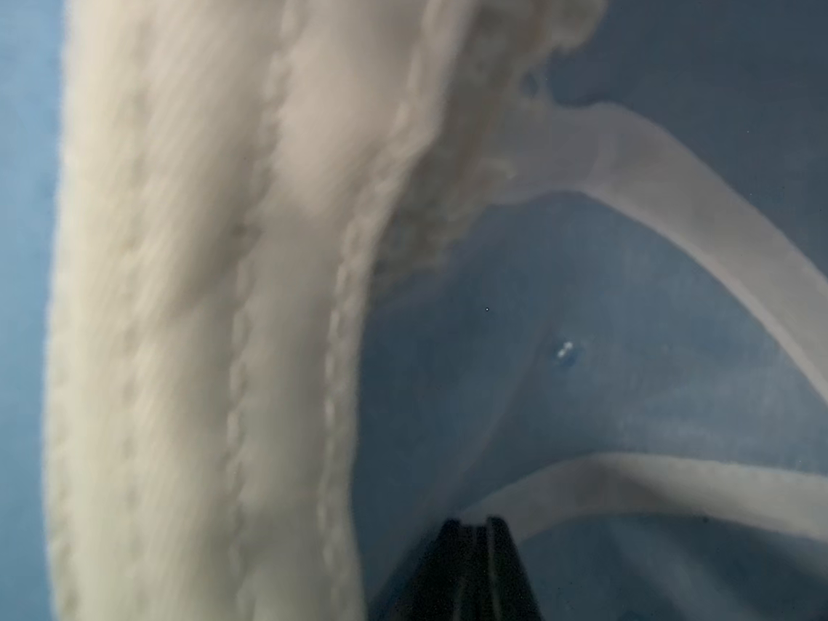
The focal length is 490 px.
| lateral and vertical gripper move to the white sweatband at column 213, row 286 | Left: 2.7 cm / up: 6.3 cm. |
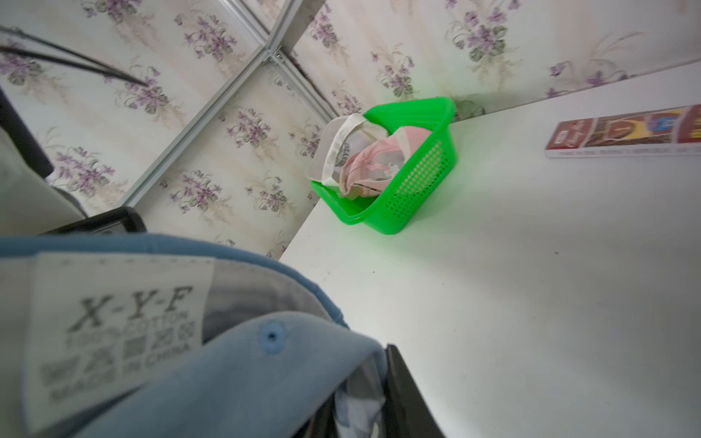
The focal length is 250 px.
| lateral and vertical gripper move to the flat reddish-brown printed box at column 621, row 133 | Right: 29.6 cm / up: 4.5 cm. |
